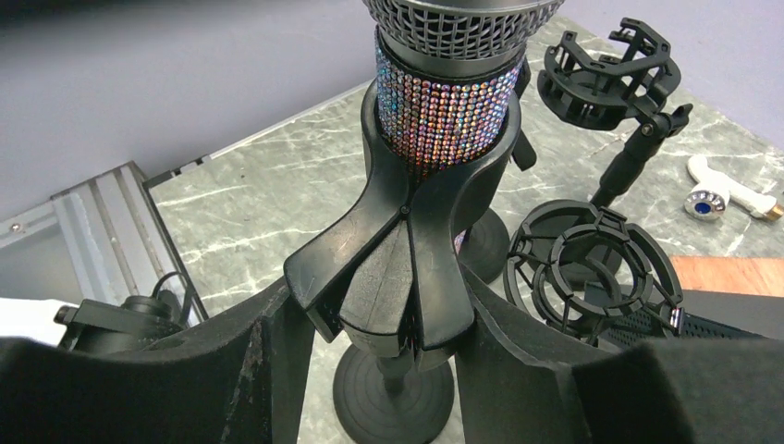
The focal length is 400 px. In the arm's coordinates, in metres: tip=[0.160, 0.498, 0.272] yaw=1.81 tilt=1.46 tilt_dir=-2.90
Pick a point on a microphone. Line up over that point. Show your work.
Microphone: pixel (450, 43)
Where the gripper would land: (383, 270)
Gap right in the picture ≈ 0.017 m
Gap up in the picture ≈ 0.003 m
Picture right, in the arm's axes = (cos(yaw), sin(yaw)) = (cos(1.81), sin(1.81)) = (-0.237, 0.972)
Picture up, in the arm's axes = (-sin(yaw), cos(yaw)) = (-0.972, -0.237)
Move = gap right × picture right + gap up × picture up = 0.017 × (-0.237, 0.972) + 0.003 × (-0.972, -0.237) = (-0.007, 0.016) m
Target = tip + move = (0.160, 0.498) + (-0.007, 0.016) = (0.153, 0.514) m
Length of the move = √((-0.007)² + 0.016²) = 0.017 m
Lined up before the move (within 0.02 m)? 0.017 < 0.02, so yes
